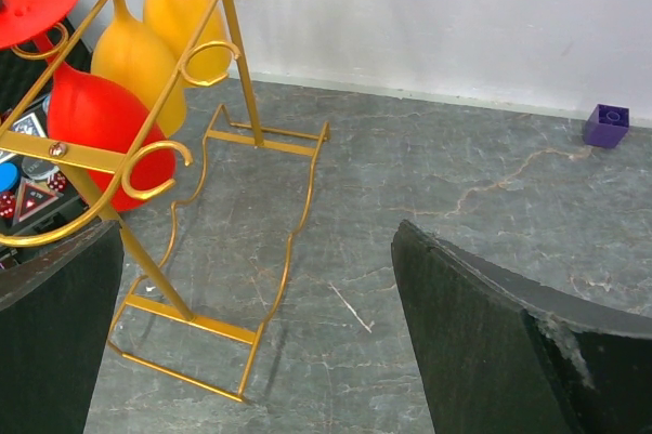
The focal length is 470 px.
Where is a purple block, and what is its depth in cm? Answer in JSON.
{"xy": [605, 125], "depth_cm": 53.7}
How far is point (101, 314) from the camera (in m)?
0.127
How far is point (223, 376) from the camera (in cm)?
48.3
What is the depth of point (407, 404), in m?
0.443
